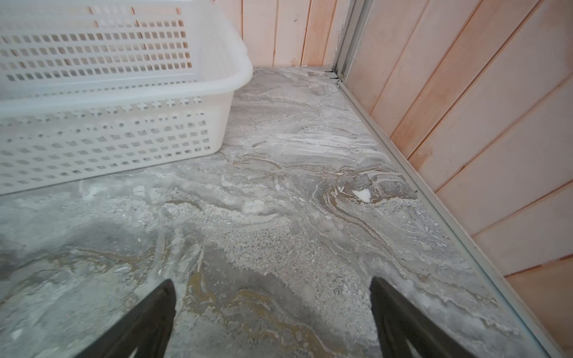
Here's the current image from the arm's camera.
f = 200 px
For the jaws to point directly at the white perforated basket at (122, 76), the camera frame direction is up.
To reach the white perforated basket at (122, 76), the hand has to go left.
